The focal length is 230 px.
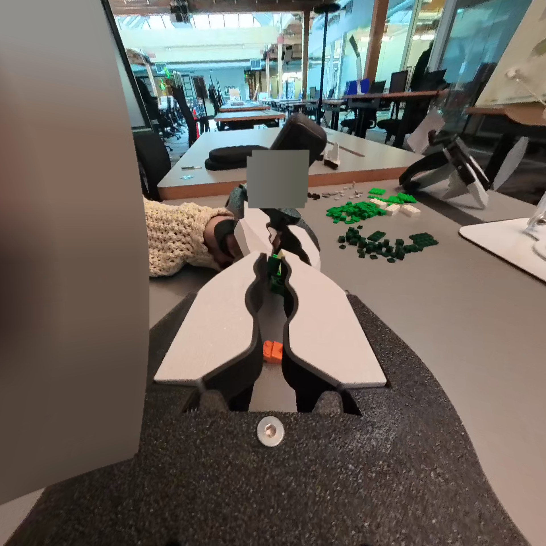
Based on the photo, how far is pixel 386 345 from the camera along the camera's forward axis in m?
0.073

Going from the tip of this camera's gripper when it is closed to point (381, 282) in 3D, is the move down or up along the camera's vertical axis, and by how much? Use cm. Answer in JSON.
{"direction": "down", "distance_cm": 2.2}

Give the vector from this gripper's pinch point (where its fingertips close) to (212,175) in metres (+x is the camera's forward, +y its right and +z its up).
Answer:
(0.472, -0.163, 0.254)

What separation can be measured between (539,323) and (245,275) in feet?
0.992

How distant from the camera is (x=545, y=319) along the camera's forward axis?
229 mm

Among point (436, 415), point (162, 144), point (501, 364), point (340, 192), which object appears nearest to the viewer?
point (436, 415)

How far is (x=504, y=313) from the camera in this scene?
9.33 inches

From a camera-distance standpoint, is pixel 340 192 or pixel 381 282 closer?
pixel 381 282

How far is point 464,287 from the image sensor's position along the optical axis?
27.1 centimetres

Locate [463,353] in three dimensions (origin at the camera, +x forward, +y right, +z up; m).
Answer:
(0.204, 0.170, -0.072)

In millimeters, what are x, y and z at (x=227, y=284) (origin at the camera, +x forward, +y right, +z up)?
(100, -20, -5)

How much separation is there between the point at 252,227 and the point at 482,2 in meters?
6.142

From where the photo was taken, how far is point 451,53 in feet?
13.140

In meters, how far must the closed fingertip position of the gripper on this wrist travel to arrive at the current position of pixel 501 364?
0.218

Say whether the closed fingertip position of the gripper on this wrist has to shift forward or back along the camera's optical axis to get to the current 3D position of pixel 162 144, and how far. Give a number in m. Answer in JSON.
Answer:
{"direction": "forward", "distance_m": 0.856}

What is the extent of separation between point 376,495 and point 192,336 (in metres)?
0.060

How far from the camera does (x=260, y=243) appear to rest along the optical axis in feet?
0.557

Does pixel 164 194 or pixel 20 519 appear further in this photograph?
pixel 164 194

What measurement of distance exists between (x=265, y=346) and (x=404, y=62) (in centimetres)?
711.7

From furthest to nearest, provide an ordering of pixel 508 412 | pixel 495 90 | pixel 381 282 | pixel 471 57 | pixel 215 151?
1. pixel 471 57
2. pixel 215 151
3. pixel 495 90
4. pixel 381 282
5. pixel 508 412

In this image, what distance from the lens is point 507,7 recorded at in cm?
321.0

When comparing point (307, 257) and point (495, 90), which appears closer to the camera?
point (307, 257)

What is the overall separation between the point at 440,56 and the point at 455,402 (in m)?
6.351

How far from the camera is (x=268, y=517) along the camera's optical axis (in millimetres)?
39

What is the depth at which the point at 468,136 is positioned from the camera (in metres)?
3.484

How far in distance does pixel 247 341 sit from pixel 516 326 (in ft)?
0.950

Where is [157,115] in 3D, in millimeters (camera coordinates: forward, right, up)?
(4525, -2278, 3115)
